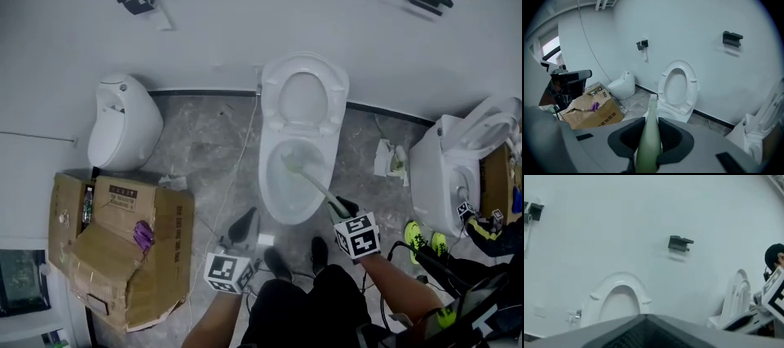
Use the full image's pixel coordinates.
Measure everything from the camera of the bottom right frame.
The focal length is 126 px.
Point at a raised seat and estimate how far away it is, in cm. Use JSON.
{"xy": [618, 295], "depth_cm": 62.2}
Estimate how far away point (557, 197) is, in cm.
71.8
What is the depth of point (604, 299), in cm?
55.0
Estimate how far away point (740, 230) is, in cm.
129.6
